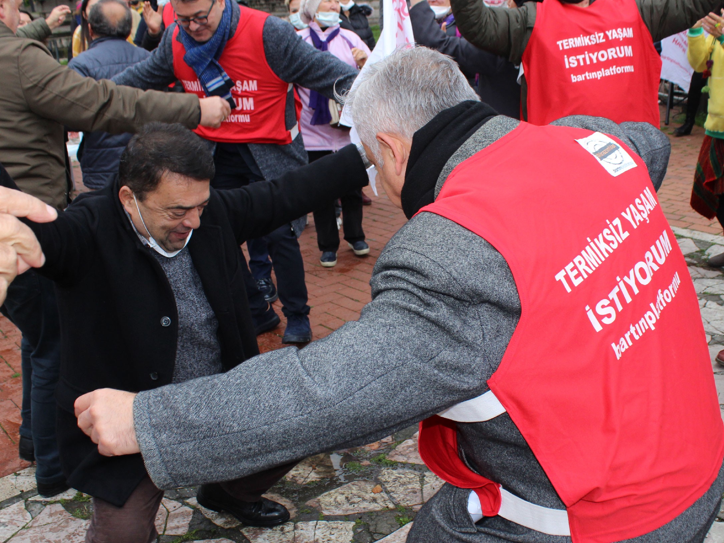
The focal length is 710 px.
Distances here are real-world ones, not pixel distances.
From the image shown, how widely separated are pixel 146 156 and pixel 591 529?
1.80 meters

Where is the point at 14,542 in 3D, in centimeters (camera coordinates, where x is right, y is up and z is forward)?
(-144, -112, 298)

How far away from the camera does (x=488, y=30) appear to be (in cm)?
383

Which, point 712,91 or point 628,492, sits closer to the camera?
point 628,492

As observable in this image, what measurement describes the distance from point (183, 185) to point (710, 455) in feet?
5.77

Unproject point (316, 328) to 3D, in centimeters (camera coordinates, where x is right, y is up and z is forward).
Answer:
(-30, -38, 480)

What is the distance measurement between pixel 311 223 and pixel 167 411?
604 centimetres

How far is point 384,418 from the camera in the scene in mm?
1189

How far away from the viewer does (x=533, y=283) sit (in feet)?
3.94

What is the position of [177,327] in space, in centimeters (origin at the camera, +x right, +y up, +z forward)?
(-63, -19, 245)

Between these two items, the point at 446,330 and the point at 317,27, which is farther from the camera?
the point at 317,27

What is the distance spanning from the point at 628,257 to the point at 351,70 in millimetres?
3039

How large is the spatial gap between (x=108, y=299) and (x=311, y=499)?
4.41ft

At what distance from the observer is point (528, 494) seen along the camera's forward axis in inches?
53.8

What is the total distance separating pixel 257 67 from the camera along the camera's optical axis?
429 centimetres

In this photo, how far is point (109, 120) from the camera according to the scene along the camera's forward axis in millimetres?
3236

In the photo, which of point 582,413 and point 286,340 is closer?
point 582,413

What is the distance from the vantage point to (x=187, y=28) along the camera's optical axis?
4.16 metres

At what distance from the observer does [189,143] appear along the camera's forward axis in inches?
96.4

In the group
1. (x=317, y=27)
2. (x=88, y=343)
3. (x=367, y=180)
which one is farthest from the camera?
(x=317, y=27)

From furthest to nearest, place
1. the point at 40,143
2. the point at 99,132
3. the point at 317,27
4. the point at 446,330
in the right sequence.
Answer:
the point at 317,27
the point at 99,132
the point at 40,143
the point at 446,330

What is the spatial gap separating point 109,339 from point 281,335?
2.43m

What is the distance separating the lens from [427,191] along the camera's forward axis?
147cm
